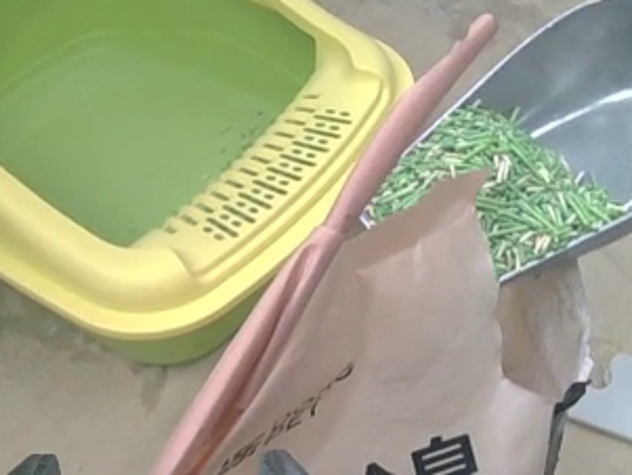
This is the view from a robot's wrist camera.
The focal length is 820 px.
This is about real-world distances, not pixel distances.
Q1. Give me the direct distance from the spot at column 570, row 360 to the spot at column 124, row 150.
A1. ~43.8 centimeters.

Q2. which one is more distant the spot at column 124, row 150 or the spot at column 309, row 221
A2. The spot at column 124, row 150.

Q3. From the camera, how far is the spot at column 570, row 360?
A3. ~26.1 centimeters.

Q4. Depth estimate for the spot at column 43, row 421, please.
A4. ~47.6 centimeters.

Q5. Need depth of the spot at column 139, row 457 from the camera.
A5. ~45.7 centimeters.

Q6. What's the length of the vector from the spot at column 309, row 221 to the spot at column 43, row 421?
A6. ~20.2 centimeters.

